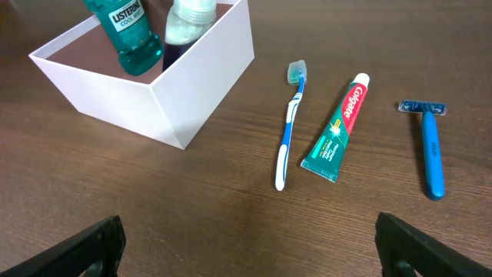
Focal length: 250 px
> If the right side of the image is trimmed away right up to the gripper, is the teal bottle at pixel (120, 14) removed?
No.
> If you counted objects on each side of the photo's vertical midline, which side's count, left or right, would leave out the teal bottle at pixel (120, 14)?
Right.
